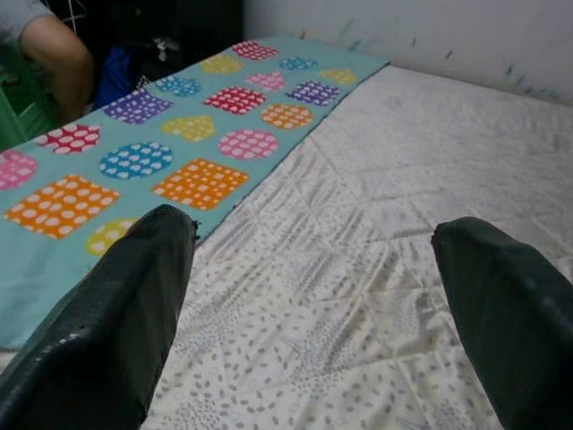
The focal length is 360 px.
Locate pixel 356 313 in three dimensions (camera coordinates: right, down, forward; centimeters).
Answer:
(9.4, 13.4, 48.5)

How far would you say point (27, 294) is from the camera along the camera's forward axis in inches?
18.52

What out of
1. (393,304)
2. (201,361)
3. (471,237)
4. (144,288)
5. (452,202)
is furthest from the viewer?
(452,202)

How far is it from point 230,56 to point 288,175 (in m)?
0.663

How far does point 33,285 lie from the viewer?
0.484 m

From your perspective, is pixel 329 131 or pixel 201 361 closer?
pixel 201 361

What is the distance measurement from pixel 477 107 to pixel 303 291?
0.843 meters

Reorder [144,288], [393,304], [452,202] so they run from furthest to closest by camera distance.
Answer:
1. [452,202]
2. [393,304]
3. [144,288]

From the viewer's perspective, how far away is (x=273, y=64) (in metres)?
1.168

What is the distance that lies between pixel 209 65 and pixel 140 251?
1174mm

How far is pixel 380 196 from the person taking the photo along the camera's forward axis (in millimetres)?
685

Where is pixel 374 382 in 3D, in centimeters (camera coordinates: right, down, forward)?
(10.1, 19.4, 41.4)

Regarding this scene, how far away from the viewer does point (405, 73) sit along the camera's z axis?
1.217 m

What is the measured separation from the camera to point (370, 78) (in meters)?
1.158

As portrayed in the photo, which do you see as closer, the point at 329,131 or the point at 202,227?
the point at 202,227

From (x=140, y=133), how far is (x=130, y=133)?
0.069ft

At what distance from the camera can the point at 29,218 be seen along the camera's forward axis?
589 mm

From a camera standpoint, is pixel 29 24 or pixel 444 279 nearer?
pixel 444 279

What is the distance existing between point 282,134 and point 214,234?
35.6 centimetres

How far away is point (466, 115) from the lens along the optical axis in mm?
989

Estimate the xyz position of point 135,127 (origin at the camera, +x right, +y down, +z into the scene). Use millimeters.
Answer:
(-349, -196, 838)

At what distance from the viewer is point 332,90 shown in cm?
105.0

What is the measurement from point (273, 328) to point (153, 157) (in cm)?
46.6
